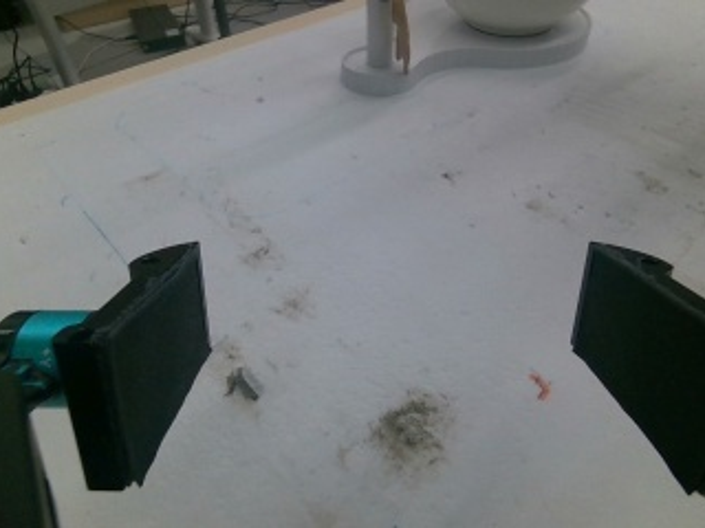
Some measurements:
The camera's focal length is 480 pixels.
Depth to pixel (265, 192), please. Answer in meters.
0.266 m
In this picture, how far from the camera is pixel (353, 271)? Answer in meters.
0.223 m
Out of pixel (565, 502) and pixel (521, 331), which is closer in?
Pixel (565, 502)
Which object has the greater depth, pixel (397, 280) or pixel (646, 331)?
Pixel (397, 280)
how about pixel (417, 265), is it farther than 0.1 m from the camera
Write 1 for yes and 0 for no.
1
